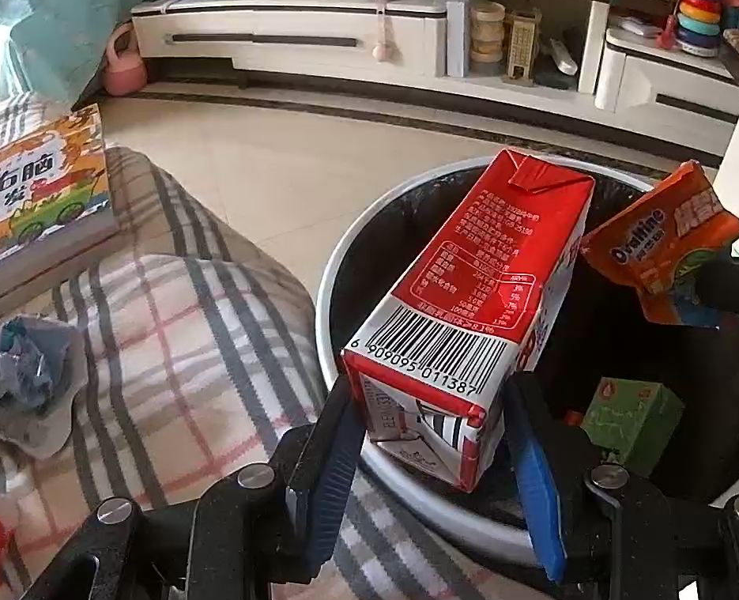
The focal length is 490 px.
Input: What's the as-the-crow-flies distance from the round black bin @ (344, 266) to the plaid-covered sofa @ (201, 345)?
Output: 0.07m.
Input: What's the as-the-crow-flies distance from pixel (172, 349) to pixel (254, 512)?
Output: 0.14m.
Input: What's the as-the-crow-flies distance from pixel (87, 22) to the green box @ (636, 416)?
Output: 1.83m.
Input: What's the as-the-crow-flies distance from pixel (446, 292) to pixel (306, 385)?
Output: 0.09m.
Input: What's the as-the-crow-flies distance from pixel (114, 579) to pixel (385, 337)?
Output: 0.07m.
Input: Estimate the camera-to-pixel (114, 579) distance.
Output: 0.06m.
